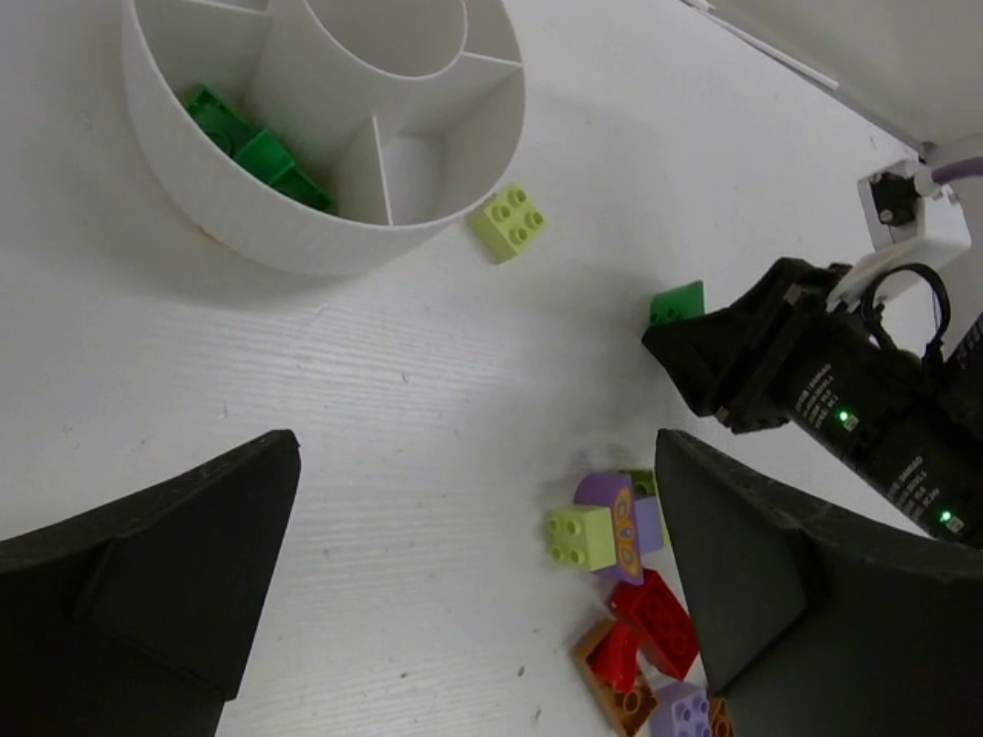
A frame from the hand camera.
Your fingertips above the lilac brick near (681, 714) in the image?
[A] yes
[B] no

A

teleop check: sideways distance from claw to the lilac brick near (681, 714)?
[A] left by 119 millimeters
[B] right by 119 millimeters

B

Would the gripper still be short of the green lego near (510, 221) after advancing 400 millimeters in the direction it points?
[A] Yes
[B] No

B

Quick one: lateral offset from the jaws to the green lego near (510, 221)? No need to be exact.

right by 15 millimeters

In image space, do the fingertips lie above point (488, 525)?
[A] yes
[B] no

A

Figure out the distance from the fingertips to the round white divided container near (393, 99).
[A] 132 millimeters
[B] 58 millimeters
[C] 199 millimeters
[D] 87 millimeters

A

